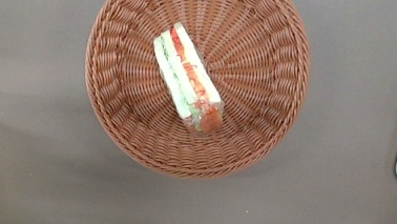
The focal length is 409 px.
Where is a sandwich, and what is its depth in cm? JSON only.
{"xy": [186, 77], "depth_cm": 48.7}
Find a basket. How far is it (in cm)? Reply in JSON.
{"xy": [267, 7], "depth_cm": 52.7}
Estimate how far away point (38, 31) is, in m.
0.581
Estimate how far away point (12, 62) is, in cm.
59.6
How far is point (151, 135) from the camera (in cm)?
59.4
